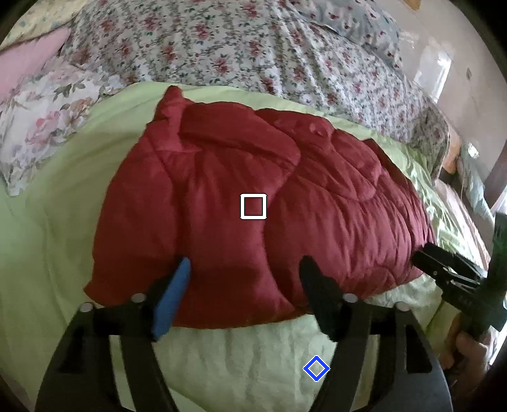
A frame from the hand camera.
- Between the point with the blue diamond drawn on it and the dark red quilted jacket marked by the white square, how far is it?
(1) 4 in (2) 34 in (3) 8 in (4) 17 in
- 3
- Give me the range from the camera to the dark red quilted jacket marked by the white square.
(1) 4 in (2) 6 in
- 2
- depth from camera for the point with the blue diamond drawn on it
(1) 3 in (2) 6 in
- 2
